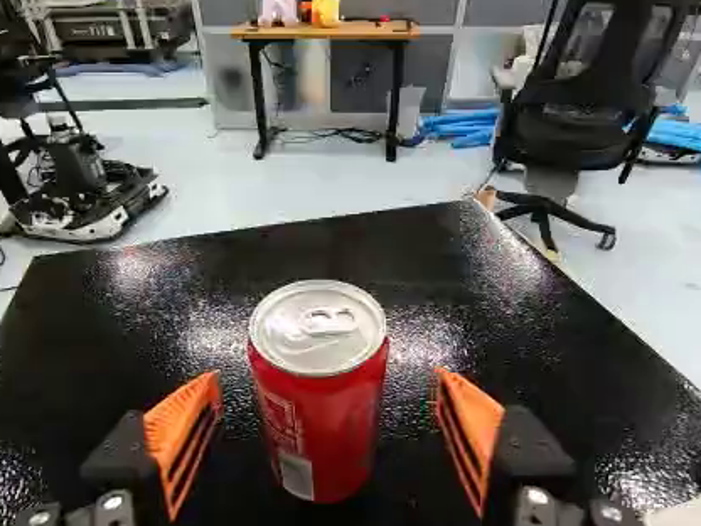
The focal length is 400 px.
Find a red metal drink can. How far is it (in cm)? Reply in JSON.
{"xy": [344, 412], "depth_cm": 15.7}
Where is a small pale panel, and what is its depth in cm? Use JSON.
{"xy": [297, 474], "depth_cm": 18.6}
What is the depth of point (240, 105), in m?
2.935
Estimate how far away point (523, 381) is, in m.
0.265
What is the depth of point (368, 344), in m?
0.151
